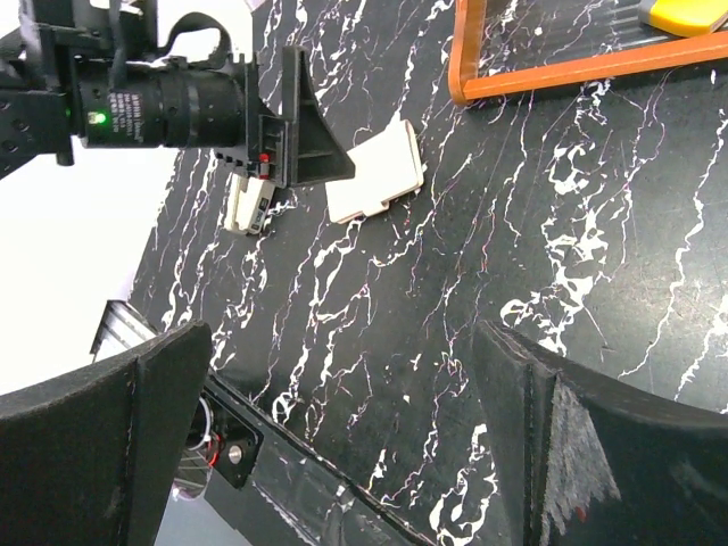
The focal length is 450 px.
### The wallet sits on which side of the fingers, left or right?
right

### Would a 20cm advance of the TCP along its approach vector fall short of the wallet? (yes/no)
Yes.

